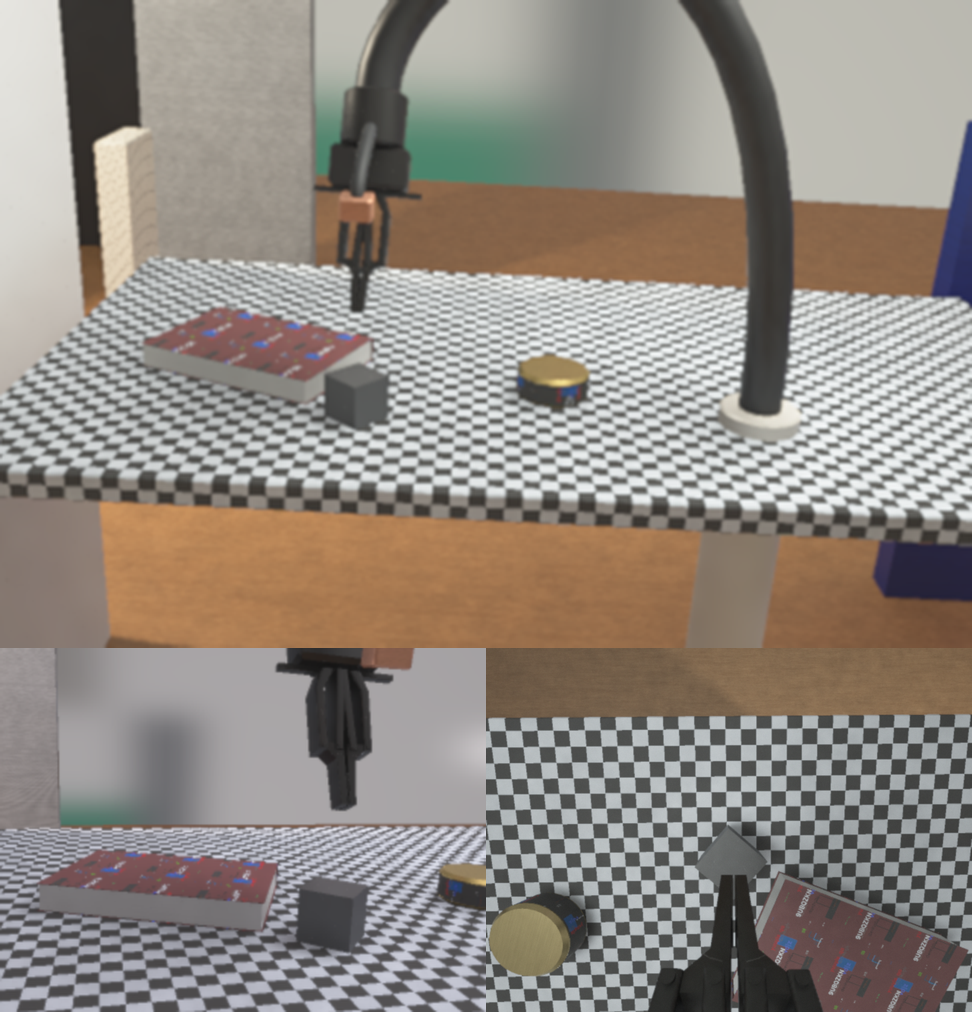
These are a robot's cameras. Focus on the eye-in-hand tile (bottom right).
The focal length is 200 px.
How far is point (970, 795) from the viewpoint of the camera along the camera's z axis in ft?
0.77

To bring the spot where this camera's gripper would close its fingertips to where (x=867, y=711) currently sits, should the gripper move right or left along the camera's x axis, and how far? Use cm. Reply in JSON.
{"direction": "right", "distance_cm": 64.7}

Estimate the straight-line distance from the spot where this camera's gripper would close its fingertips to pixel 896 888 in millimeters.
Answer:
247

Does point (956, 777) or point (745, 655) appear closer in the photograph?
point (956, 777)

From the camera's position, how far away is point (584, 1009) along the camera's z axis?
25.7 centimetres

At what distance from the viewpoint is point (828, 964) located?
22.4 centimetres

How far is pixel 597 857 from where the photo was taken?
23.7cm

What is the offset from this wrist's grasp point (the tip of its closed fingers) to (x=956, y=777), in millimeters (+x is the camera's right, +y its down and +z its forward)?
(267, -98, 118)

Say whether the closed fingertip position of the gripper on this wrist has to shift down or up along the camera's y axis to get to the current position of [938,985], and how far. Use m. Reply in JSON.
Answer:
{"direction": "down", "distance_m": 0.146}

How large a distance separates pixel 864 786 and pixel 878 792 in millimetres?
19

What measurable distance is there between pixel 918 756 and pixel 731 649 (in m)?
1.00

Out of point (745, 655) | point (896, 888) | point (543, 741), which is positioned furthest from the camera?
point (745, 655)

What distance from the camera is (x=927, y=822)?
9.39 inches

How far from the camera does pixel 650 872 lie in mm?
240

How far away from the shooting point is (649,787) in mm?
230

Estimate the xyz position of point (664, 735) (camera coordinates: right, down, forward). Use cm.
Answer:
(-7.4, -10.8, 22.4)

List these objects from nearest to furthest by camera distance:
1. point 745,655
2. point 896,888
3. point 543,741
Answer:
point 543,741, point 896,888, point 745,655

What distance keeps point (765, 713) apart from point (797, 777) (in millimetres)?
846

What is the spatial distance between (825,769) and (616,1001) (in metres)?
0.39

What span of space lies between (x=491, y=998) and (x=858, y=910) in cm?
46.8

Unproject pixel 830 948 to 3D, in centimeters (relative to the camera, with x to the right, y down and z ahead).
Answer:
(11.4, 13.3, 22.2)

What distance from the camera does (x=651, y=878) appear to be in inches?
9.48

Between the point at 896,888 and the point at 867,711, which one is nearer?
the point at 896,888

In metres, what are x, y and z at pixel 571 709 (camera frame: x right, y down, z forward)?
(-0.724, -0.556, 0.905)

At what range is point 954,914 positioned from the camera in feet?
0.82

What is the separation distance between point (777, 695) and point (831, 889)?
969mm
